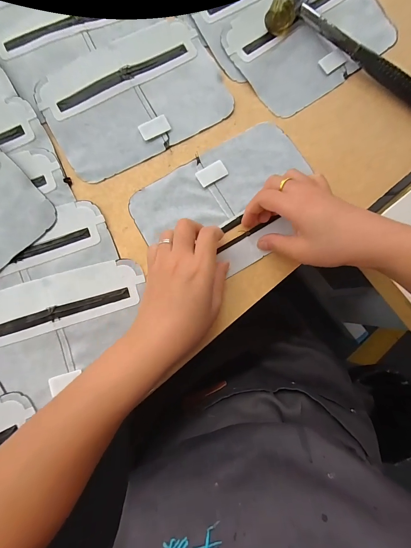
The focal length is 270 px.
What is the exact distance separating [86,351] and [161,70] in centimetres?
31.5

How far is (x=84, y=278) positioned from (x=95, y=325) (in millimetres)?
49

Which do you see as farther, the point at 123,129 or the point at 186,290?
the point at 123,129

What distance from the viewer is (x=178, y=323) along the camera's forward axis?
214 millimetres

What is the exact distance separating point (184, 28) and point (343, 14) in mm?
190

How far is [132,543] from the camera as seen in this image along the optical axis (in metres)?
0.18

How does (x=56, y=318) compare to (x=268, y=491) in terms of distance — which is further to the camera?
(x=56, y=318)

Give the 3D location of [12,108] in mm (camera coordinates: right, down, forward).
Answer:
(-199, -171, 276)

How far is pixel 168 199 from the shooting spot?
0.29m

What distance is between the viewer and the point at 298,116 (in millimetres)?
305

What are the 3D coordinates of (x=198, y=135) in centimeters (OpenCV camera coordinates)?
(-0.8, -15.4, 29.8)

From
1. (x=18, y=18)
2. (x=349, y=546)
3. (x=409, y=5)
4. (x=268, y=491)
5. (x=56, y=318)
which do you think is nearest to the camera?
(x=349, y=546)

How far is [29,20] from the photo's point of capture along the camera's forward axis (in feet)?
0.96

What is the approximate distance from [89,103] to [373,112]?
0.32 meters

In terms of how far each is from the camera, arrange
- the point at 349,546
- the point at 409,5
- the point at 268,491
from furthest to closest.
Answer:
the point at 409,5 > the point at 268,491 > the point at 349,546

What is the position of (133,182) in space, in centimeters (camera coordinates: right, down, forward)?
(-7.8, -10.0, 29.1)

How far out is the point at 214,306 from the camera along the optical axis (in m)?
0.24

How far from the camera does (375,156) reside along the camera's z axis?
30.9cm

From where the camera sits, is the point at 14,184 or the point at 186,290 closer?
the point at 186,290

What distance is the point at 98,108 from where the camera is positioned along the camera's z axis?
11.56 inches

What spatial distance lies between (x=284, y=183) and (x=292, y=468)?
0.25 m

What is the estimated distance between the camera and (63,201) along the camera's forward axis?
279 millimetres

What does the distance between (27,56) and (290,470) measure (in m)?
0.47
